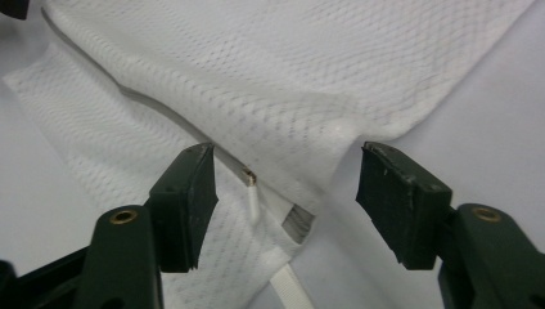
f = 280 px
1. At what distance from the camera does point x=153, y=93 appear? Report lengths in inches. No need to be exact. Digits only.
7
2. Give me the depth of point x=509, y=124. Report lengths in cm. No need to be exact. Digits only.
14
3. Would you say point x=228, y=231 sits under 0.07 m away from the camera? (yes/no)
No
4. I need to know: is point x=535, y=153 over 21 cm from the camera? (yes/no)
No
